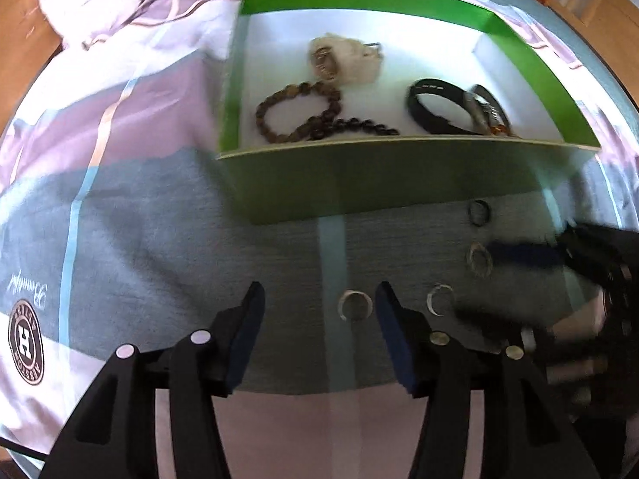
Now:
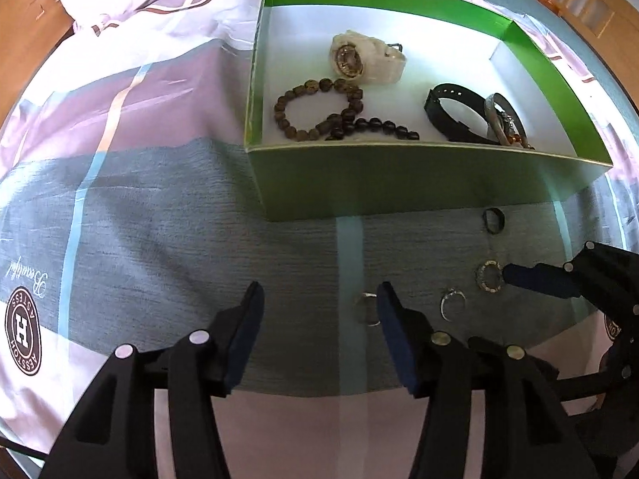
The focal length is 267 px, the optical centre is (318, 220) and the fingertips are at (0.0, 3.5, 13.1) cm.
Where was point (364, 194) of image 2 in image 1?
[345, 193]
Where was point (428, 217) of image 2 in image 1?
[412, 212]
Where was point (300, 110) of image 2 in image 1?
[281, 115]
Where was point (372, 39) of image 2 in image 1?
[349, 40]
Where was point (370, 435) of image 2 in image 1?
[363, 433]
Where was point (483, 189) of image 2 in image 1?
[467, 182]
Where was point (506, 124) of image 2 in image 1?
[488, 114]
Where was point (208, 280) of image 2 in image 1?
[196, 283]
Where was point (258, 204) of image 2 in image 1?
[242, 208]
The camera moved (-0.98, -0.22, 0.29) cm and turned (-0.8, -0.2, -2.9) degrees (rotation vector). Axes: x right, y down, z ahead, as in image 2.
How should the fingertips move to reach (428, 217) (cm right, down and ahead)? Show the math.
In image 1: (412, 212)
Lens distortion: too large to triangulate
Estimated depth ≈ 16.1 cm
Right of the camera ≈ 7.1 cm
Down from the camera ≈ -0.2 cm
From the fingertips = (right, down, depth) - fingertips = (7.1, -0.2, 16.1) - (0.0, 3.5, 13.1) = (7.1, -3.7, 3.0) cm
If I closed now, would that point be between the fingertips? no
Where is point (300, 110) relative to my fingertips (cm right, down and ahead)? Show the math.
In image 1: (281, 115)
Lens distortion: too large to triangulate
Estimated depth ≈ 18.4 cm
Right of the camera ≈ -1.3 cm
Down from the camera ≈ -8.1 cm
From the fingertips = (right, down, depth) - fingertips = (-1.3, -8.1, 18.4) - (0.0, 3.5, 13.1) = (-1.3, -11.6, 5.3) cm
If I closed now, would that point be between the fingertips? no
